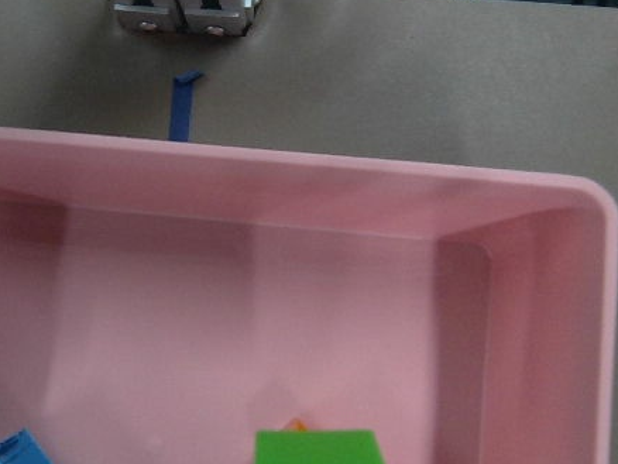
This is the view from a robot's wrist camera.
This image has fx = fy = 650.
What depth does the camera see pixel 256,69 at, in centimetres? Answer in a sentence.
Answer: The estimated depth of pixel 256,69 from the camera is 32.8cm.
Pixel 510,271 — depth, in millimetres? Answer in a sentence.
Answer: The distance from the camera to pixel 510,271 is 299mm.
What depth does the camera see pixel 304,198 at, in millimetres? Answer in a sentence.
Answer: In this image, the depth of pixel 304,198 is roughly 263mm.
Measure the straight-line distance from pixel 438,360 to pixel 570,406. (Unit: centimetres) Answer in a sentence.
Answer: Pixel 570,406 lies at a distance from pixel 438,360 of about 8.7cm.
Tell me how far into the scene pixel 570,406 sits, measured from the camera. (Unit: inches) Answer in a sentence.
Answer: Relative to the camera, pixel 570,406 sits at a depth of 8.9in.
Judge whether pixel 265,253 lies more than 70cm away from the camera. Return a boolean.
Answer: false
